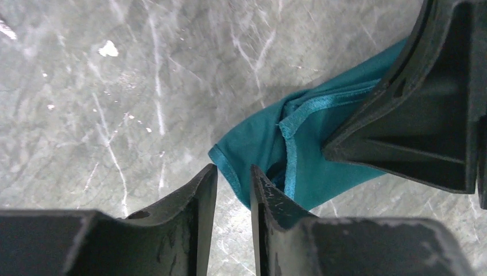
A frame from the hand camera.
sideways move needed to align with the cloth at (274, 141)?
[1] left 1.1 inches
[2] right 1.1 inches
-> 2
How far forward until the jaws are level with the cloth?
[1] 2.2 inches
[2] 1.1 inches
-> 2
